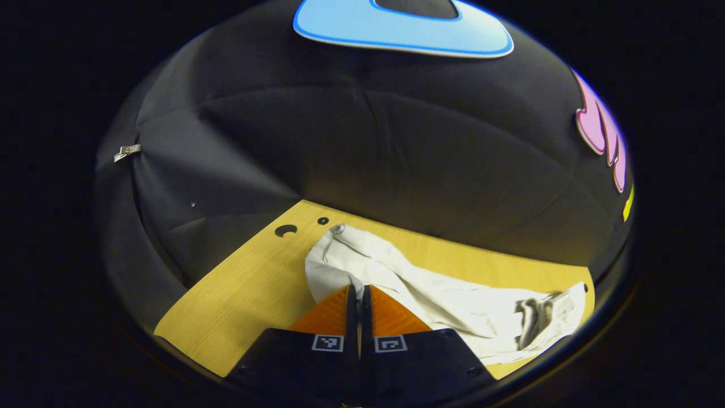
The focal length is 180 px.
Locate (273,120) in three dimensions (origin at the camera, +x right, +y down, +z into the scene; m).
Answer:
(-0.144, -0.159, 0.238)

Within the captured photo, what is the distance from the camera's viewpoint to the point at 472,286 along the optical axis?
0.732 ft

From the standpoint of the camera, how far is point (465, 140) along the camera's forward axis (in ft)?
0.58

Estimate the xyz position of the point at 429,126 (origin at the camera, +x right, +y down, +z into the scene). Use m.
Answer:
(0.078, -0.107, 0.182)

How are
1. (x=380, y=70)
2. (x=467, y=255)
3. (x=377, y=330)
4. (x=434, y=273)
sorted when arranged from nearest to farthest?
(x=377, y=330) < (x=380, y=70) < (x=434, y=273) < (x=467, y=255)

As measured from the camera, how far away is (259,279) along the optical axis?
0.707ft

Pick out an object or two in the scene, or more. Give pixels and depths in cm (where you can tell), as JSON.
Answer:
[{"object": "dark half-round cut-out", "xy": [285, 230], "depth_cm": 32.5}, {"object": "small pale clip", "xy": [127, 151]}]

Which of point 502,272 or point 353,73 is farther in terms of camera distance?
point 502,272

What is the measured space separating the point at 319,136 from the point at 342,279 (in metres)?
0.22

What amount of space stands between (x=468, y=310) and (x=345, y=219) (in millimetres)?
301

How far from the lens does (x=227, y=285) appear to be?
187 millimetres

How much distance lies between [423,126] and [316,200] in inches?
11.10

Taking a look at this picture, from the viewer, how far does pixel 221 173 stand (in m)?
0.32

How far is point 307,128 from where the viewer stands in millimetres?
236

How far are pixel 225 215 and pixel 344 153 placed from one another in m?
0.38

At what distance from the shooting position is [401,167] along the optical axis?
9.59 inches

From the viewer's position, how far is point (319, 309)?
3.85 inches
